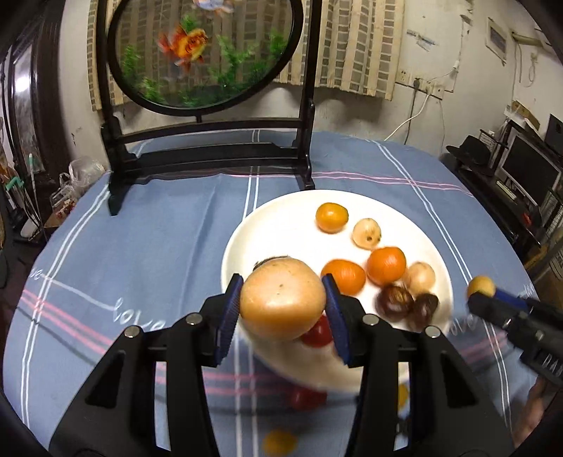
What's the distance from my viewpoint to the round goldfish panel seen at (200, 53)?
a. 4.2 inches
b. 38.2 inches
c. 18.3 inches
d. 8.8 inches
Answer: d. 8.8 inches
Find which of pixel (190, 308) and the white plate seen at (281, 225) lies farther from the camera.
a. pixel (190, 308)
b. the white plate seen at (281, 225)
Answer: b. the white plate seen at (281, 225)
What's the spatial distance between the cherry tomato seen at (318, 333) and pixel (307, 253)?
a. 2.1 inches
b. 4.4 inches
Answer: b. 4.4 inches
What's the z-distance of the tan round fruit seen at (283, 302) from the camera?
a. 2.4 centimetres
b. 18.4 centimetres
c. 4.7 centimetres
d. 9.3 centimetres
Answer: d. 9.3 centimetres
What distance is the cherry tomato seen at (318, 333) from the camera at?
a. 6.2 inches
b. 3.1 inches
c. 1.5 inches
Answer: a. 6.2 inches
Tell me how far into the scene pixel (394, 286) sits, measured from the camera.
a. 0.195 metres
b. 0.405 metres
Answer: a. 0.195 metres
